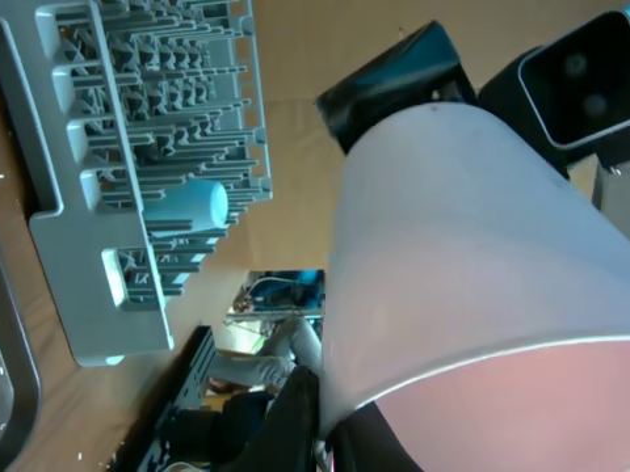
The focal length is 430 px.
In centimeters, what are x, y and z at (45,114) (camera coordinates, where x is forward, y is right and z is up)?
(32.8, -20.8, 9.4)

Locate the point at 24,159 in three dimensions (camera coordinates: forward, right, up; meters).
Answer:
(0.358, -0.245, 0.065)

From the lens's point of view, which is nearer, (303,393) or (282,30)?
(303,393)

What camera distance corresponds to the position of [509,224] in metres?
0.085

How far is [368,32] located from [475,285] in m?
0.869

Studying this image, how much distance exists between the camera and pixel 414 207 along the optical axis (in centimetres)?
9.8

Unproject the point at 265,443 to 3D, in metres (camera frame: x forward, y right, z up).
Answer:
(0.063, -0.007, -0.031)

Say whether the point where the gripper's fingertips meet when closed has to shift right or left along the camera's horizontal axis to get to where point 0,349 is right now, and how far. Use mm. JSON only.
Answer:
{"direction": "left", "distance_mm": 242}

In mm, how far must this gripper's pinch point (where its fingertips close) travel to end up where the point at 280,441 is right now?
33

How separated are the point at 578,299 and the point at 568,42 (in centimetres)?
13.9

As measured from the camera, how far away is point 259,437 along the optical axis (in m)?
0.065

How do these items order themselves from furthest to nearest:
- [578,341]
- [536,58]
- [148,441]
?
[148,441] → [536,58] → [578,341]

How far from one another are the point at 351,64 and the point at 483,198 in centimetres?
84.1

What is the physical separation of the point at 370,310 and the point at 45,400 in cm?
40.8

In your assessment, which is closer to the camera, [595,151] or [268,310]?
[595,151]

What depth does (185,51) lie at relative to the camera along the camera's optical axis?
0.632 meters

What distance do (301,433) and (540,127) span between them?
16.9 centimetres

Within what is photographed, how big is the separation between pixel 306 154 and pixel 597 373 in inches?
33.90

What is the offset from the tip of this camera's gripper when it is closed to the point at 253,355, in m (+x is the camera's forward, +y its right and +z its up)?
(1.912, -0.286, -0.531)

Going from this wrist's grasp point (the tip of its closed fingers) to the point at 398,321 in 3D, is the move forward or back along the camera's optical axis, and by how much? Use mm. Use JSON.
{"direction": "back", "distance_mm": 19}

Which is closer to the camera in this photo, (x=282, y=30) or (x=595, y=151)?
(x=595, y=151)

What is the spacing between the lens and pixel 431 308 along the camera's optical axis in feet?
0.244

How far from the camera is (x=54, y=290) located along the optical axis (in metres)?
0.384

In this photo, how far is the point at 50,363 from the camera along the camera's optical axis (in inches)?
15.11

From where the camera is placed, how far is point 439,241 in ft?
0.281

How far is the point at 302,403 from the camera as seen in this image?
7.5 cm

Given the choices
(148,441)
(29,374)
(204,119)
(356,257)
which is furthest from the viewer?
(204,119)
